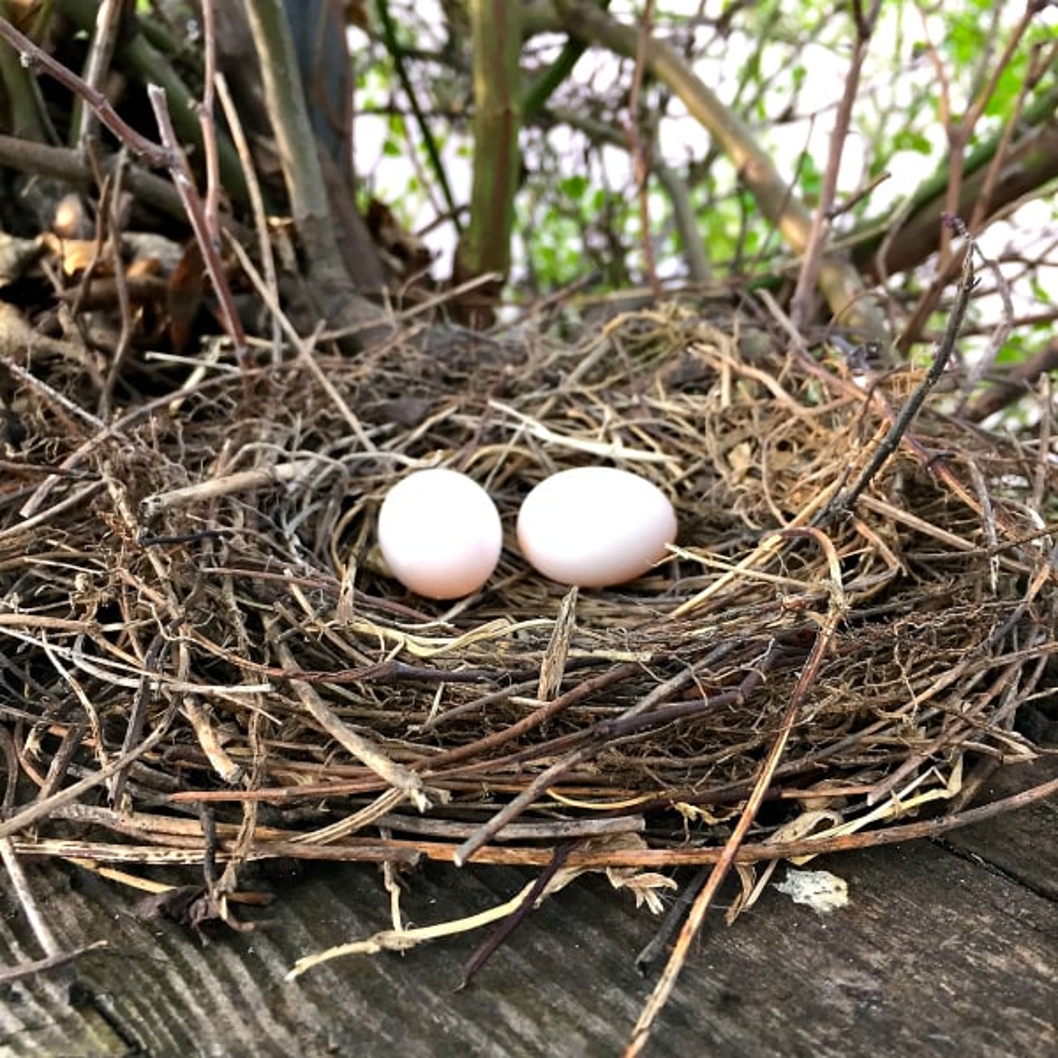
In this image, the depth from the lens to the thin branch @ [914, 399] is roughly 0.28 meters.
